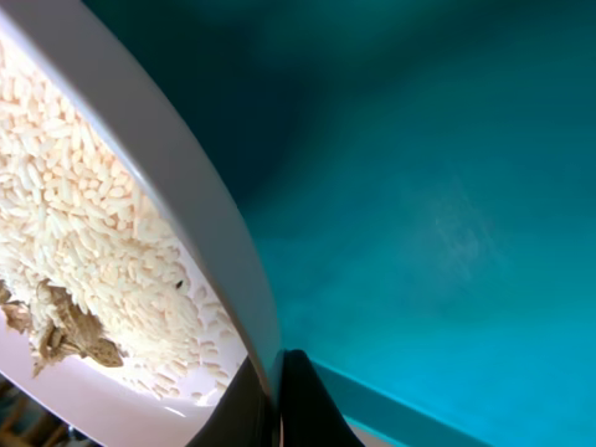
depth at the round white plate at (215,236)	6.9 cm
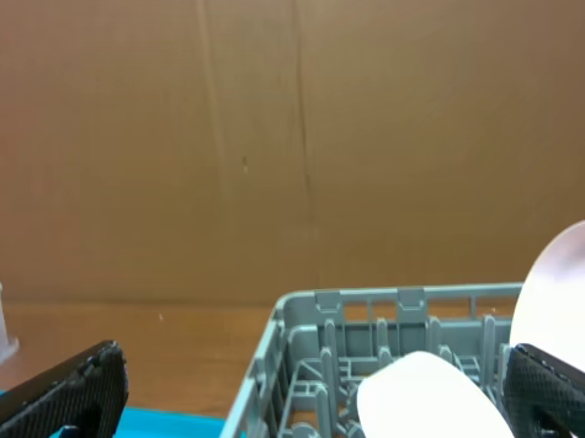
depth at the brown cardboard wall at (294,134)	60.8 cm
